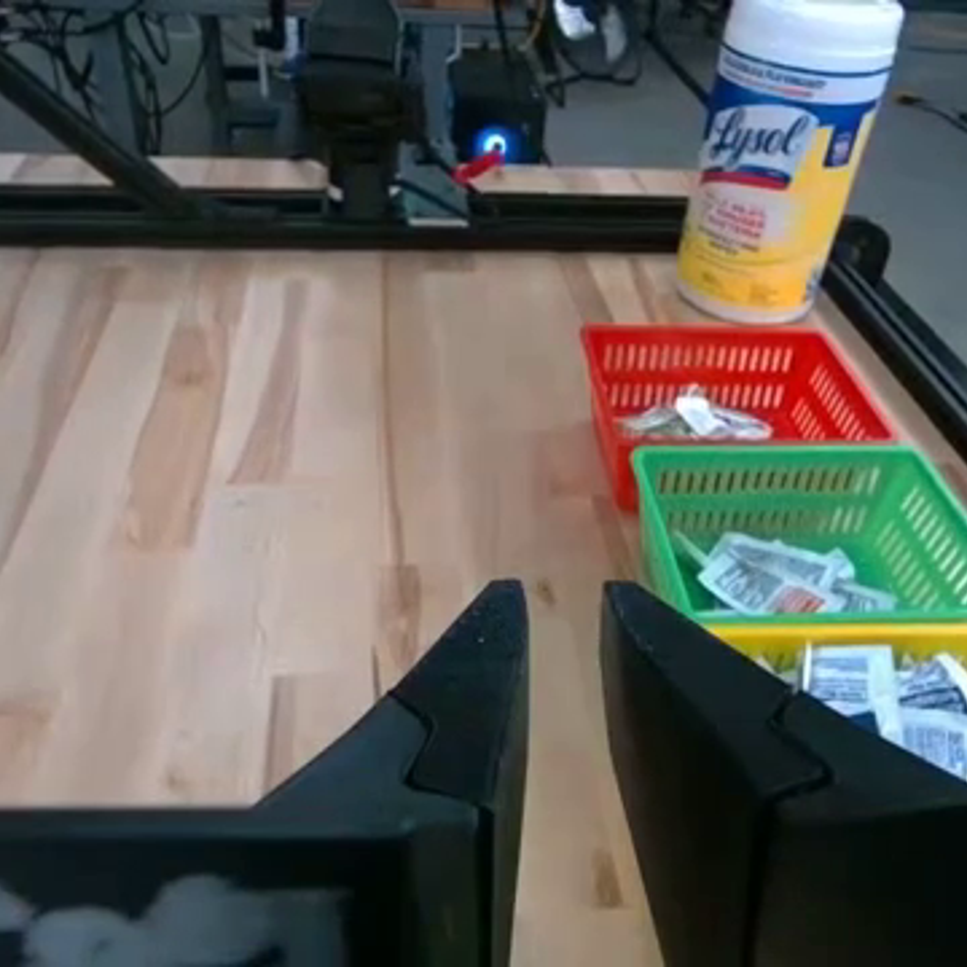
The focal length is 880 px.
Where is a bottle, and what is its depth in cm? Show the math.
Location: (807, 49)
Edges: (703, 137), (856, 170)
Size in pixels = √((856 − 703)² + (170 − 137)²) = 157 px
True size ≈ 10.3 cm
Distance = focal length × true size ÷ size in pixels = 880 × 10.3 ÷ 157 = 57.7 cm
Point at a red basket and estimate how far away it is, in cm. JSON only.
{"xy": [769, 372], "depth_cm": 54.1}
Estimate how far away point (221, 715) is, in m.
0.36
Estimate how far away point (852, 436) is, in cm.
48.7
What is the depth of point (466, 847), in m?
0.05
